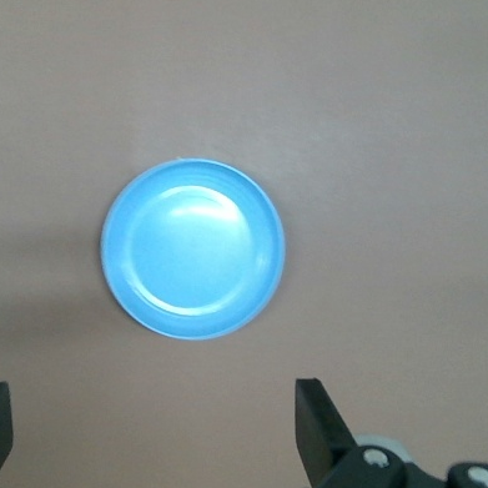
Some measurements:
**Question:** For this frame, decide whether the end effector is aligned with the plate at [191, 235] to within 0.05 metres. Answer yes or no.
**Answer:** Yes.

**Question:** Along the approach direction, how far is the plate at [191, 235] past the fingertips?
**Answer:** Approx. 37.7 centimetres.

